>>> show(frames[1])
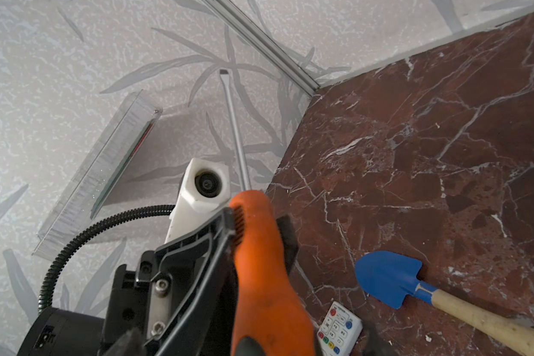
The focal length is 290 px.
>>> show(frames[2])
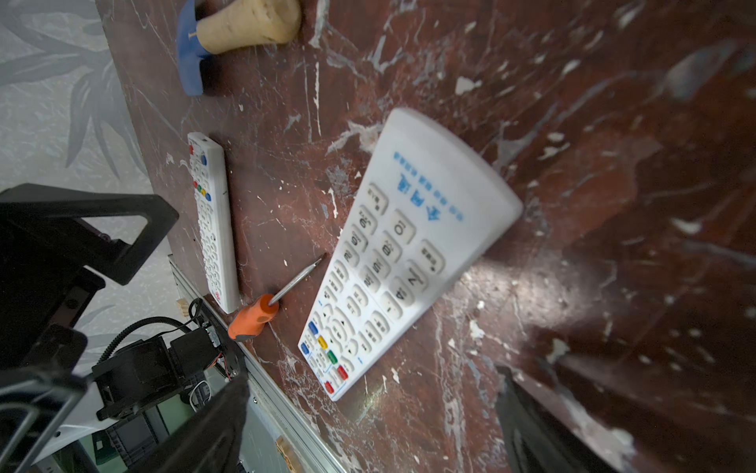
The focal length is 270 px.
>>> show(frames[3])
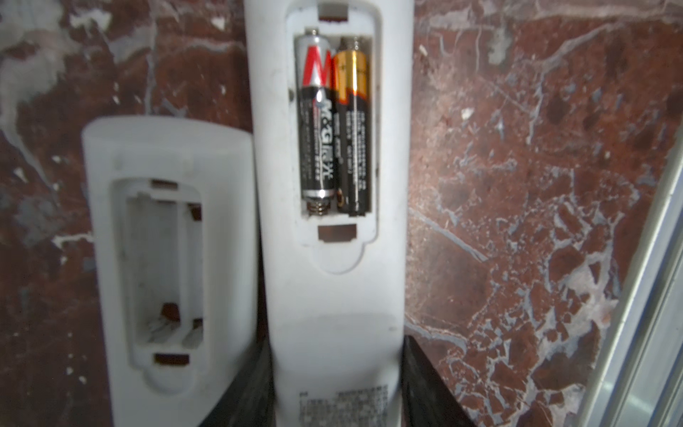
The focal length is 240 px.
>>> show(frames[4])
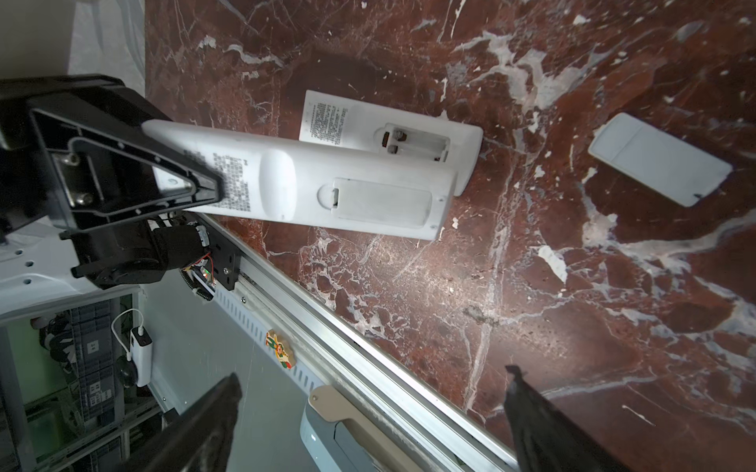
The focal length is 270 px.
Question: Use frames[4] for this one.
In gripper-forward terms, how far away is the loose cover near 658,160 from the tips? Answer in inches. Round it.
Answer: 4 inches

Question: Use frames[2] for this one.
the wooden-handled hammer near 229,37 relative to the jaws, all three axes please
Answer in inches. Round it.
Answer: Left: 3 inches, then up: 5 inches, then forward: 5 inches

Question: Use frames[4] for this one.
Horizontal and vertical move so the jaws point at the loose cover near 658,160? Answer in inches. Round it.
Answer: Right: 7 inches, then up: 2 inches

